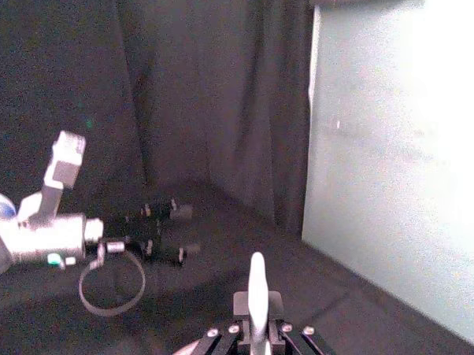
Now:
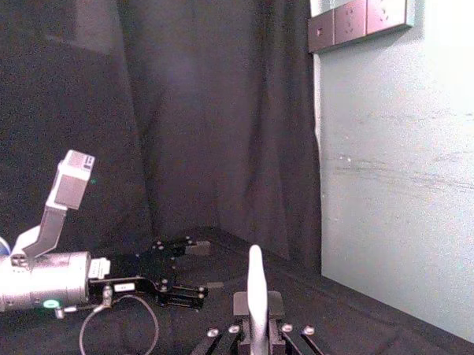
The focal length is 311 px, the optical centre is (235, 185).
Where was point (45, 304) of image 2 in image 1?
[49, 258]
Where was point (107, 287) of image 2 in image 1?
[101, 246]
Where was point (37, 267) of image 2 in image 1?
[39, 227]
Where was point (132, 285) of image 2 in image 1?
[122, 244]
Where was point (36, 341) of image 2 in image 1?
[42, 281]
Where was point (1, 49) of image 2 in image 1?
out of view
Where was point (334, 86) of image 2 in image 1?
[332, 46]
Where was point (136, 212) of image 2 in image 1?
[129, 163]
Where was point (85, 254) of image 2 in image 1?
[81, 217]
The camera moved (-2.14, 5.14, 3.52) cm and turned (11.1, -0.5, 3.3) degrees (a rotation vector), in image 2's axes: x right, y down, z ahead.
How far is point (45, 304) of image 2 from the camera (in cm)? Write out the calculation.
Same point in image 1: (49, 258)
Lens distortion: small
Corrected for the turn = (49, 258) rotated by (-11.1, 0.5, -3.3) degrees = (46, 336)
Disparity in y = 336 - 304 = 32 px
Pixels from centre = 336 - 185 = 151 px
Depth = (focal length · move down - pixels from centre · move ahead) / disparity = (311 · 5.14 - 151 · 3.52) / 32 = (1598.54 - 531.52) / 32 = 1067.02 / 32 = 33.3 cm
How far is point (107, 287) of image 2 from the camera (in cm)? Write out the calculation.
Same point in image 1: (101, 246)
Lens distortion: small
Corrected for the turn = (101, 246) rotated by (-11.1, 0.5, -3.3) degrees = (102, 320)
Disparity in y = 320 - 287 = 33 px
Pixels from centre = 320 - 185 = 135 px
Depth = (focal length · move down - pixels from centre · move ahead) / disparity = (311 · 5.14 - 135 · 3.52) / 33 = (1598.54 - 475.2) / 33 = 1123.34 / 33 = 34.0 cm
